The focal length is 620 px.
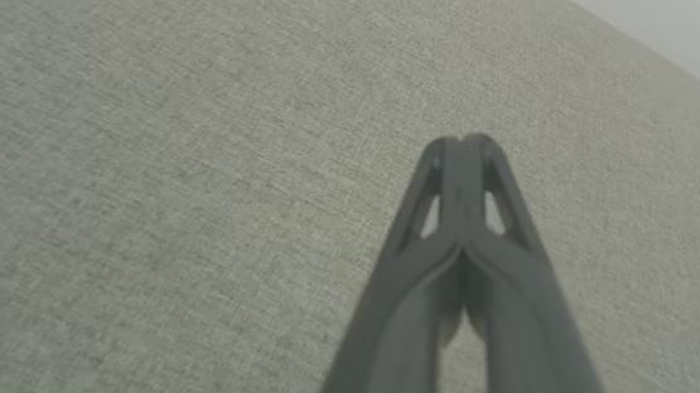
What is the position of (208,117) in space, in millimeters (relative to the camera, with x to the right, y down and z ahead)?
(-48, -28, 232)

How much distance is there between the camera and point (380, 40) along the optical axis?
293 mm

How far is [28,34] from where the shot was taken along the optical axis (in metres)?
0.230

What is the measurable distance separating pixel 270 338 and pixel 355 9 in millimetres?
169

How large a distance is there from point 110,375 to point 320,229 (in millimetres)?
73

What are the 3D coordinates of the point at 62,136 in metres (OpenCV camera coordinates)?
(-0.086, -0.019, 0.212)

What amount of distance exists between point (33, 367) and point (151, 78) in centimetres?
10.1

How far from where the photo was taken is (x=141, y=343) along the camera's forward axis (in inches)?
7.41

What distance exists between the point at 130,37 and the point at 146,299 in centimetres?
10.2

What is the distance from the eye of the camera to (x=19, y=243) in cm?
19.2

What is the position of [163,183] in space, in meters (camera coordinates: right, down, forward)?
(-0.057, -0.005, 0.213)

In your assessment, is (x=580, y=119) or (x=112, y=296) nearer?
(x=112, y=296)

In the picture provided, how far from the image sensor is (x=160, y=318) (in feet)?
0.632

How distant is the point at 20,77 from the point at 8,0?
0.037 meters

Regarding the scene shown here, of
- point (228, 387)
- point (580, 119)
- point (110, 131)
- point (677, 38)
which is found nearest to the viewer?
point (228, 387)

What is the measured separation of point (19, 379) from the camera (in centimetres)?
17.7

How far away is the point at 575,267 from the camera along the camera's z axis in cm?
24.7

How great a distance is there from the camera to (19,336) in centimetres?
18.1

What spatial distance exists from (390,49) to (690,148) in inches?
7.73

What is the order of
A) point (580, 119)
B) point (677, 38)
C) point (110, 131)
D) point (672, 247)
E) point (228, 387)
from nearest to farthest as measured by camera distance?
point (228, 387) → point (110, 131) → point (672, 247) → point (580, 119) → point (677, 38)

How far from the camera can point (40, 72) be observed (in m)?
0.223

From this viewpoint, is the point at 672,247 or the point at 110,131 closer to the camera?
the point at 110,131

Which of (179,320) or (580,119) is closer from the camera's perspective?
(179,320)
